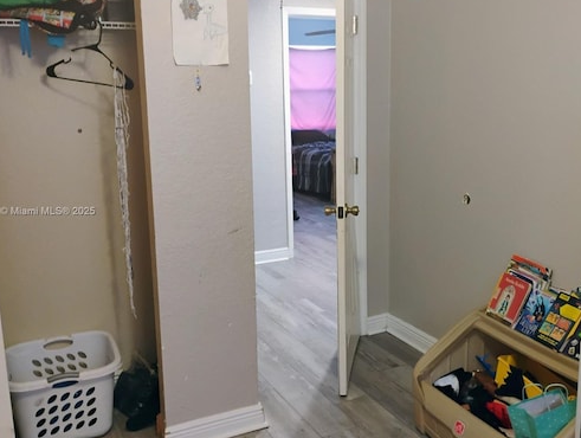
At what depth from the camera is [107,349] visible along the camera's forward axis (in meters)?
2.81

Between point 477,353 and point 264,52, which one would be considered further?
point 264,52

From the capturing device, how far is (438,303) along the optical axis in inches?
124

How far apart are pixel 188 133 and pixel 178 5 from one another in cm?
45

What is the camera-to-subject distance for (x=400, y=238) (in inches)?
133

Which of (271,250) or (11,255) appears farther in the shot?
(271,250)

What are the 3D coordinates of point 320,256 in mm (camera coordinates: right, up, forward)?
(244, -306, 5146)

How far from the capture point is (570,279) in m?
2.38

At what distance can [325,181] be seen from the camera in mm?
7152

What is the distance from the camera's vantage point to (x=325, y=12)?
5051 mm

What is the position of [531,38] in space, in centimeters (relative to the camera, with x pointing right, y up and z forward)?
(96, 72, 244)

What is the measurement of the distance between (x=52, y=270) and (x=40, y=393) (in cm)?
55

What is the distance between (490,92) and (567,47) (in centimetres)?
43

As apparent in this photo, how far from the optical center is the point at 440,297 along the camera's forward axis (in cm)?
313

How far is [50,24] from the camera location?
2.39 meters

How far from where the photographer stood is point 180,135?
90.7 inches

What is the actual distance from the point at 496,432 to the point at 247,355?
100 cm

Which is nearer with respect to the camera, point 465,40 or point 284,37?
point 465,40

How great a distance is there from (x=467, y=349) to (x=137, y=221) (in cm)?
156

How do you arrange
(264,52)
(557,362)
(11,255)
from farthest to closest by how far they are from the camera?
1. (264,52)
2. (11,255)
3. (557,362)

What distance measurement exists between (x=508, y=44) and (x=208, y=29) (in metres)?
1.23

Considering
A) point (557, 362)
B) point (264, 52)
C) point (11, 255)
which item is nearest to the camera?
point (557, 362)

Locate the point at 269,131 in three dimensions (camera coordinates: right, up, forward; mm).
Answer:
(-162, 669, 4835)
